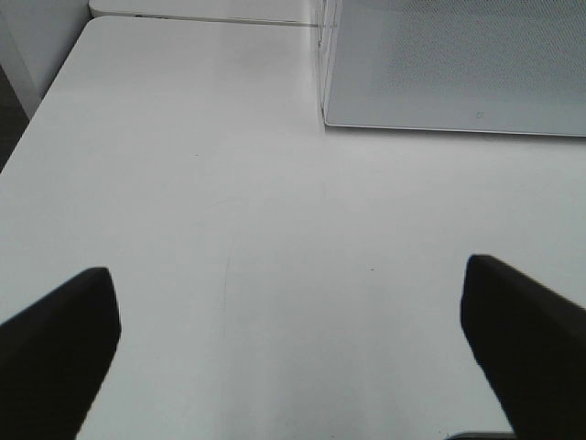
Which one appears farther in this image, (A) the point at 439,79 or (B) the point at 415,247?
(A) the point at 439,79

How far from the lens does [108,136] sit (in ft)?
1.716

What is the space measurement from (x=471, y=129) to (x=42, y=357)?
0.532m

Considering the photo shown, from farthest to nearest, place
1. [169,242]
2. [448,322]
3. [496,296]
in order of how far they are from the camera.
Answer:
[169,242] → [448,322] → [496,296]

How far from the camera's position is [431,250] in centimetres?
44.1

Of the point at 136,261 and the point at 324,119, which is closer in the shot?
the point at 136,261

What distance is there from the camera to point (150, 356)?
14.23 inches

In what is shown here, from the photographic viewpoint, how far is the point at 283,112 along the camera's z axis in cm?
56.7

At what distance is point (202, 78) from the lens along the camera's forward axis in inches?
23.80

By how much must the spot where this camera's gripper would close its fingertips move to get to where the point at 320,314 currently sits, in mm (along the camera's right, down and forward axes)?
(25, 68, 270)

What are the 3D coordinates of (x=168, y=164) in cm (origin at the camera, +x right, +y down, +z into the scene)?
(-13.5, -3.9, 49.8)

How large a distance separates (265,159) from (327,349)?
0.227m

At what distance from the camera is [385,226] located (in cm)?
45.8

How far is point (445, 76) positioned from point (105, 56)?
0.446m

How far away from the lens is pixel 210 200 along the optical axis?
46.8 centimetres

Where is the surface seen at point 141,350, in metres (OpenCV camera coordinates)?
(-0.120, 0.120, 0.364)

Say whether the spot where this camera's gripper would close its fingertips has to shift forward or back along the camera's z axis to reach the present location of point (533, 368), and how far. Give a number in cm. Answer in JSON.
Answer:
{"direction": "back", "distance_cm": 2.7}

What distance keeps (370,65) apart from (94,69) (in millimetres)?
370

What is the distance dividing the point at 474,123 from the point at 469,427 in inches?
13.02

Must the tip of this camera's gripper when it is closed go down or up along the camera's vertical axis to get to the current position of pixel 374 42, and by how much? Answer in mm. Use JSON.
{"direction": "up", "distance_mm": 187}

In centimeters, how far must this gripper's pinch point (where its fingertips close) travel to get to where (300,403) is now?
25.4

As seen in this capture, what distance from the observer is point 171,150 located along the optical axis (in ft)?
1.685

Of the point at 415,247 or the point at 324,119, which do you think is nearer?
the point at 415,247

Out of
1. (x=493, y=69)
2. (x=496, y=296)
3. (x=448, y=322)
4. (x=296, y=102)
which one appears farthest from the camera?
(x=296, y=102)

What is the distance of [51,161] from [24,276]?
14.4 cm

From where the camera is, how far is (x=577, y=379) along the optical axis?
0.081 m

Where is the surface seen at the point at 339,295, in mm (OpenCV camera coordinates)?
(43, 86, 405)
